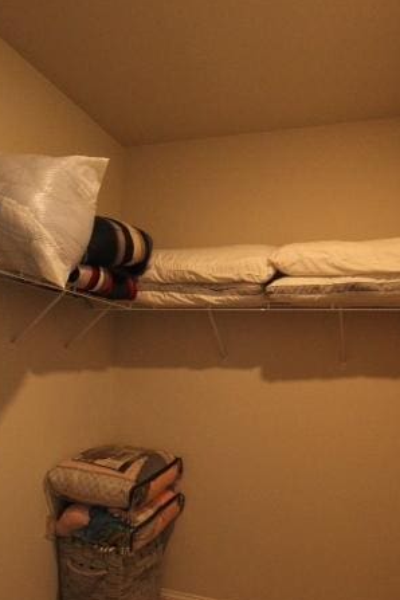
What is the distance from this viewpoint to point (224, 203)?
8.30ft

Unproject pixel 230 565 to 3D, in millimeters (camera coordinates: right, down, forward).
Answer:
(150, 1352, 2173)

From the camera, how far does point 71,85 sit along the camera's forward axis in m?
2.32

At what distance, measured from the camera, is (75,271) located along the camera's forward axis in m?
1.87

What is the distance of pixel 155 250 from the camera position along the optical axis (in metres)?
2.34

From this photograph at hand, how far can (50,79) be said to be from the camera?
2.30 meters

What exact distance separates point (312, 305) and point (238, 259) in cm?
38

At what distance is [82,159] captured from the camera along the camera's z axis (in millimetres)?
1504

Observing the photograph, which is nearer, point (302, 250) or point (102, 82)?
point (302, 250)

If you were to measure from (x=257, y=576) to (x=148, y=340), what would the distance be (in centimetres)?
135

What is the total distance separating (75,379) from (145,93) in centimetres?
138

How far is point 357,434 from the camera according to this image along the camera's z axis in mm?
2047

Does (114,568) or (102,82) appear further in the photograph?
(102,82)

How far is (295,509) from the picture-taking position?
6.87ft

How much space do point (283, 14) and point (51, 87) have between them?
110cm

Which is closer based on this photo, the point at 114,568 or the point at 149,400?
the point at 114,568

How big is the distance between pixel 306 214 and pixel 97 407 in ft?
4.83

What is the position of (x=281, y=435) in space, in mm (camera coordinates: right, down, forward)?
(400, 670, 2179)

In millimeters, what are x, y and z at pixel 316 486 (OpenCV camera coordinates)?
(557, 897, 2077)

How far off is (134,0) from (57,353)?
1.42 metres

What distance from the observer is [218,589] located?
2.17m
